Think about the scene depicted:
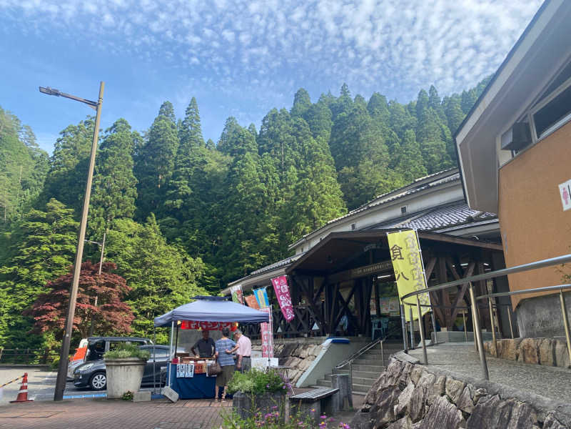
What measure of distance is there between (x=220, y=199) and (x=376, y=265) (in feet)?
119

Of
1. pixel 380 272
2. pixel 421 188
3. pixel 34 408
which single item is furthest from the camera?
pixel 421 188

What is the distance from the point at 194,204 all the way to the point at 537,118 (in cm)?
4422

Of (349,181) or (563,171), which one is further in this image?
(349,181)

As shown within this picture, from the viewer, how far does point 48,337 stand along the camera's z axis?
2858 cm

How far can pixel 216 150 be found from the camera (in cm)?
7088

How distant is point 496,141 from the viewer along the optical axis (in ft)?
24.8

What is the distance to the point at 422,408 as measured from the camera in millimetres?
4133

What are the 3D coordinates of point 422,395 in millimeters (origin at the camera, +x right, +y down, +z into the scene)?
(1419, 1862, 4242)

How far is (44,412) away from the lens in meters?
8.34

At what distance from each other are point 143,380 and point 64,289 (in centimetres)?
1163

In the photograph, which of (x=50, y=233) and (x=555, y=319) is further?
(x=50, y=233)

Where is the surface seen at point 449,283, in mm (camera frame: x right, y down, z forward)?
(1700, 715, 4262)

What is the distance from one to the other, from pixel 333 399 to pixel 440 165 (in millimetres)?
37162

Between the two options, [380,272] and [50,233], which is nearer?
[380,272]

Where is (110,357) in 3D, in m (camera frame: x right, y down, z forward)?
(-4.42, 3.60, 10.39)

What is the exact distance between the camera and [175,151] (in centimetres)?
5622

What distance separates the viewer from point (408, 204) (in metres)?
21.1

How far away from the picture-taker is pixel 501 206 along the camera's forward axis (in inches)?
324

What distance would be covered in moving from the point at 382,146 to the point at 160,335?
29.8m

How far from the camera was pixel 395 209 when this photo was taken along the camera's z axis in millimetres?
21750

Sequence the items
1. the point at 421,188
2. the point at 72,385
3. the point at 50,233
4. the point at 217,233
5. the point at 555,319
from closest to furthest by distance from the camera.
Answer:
1. the point at 555,319
2. the point at 72,385
3. the point at 421,188
4. the point at 50,233
5. the point at 217,233

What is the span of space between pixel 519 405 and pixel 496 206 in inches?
322
